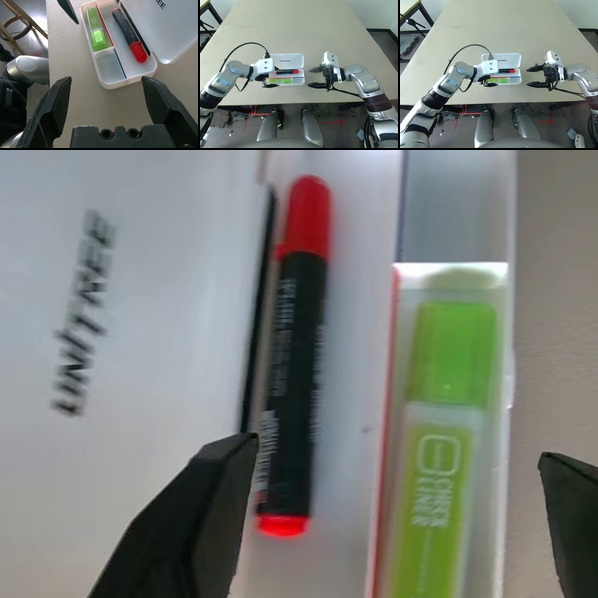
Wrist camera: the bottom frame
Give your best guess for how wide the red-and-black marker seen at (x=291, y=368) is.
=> 0.6 in
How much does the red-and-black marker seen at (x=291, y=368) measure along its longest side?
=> 5.0 in
